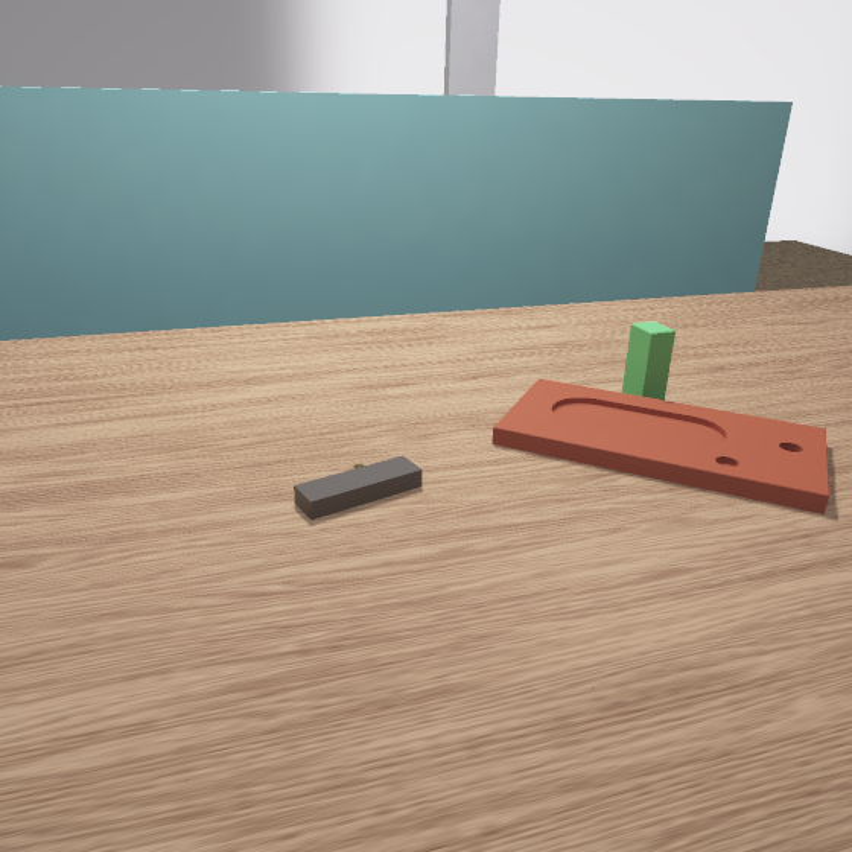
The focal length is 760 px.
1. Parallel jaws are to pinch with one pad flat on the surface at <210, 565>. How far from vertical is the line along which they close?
about 0°
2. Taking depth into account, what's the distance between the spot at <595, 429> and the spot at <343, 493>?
about 0.177 metres
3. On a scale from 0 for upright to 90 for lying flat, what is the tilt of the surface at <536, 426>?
about 89°
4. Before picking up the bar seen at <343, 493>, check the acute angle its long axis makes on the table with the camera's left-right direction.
about 34°
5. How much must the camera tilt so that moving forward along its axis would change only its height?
about 66°
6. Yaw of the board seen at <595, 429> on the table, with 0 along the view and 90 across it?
about 66°
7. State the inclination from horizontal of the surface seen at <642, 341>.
about 89°
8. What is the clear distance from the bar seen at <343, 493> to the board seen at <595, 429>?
about 0.071 metres
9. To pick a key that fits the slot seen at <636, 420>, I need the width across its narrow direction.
about 0.050 metres
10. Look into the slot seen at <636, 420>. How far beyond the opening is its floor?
about 0.004 metres
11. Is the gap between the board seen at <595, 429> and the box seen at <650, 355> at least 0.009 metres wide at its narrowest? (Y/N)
N
